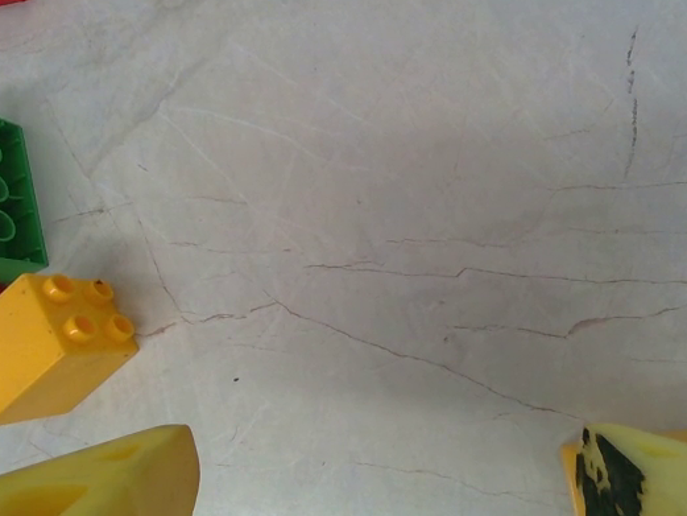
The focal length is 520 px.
Trimming the image from the bottom edge upward, which of the yellow-orange lego @ (54, 337) or the green brick @ (4, 248) stays visible longer?
(1) the green brick (2) the yellow-orange lego
Answer: (1) the green brick
Suppose the green brick @ (4, 248) was the goal and the gripper had been traveling to the right as the camera sees it. Has it stopped short or overshot?
(1) stopped short (2) overshot
Answer: (2) overshot
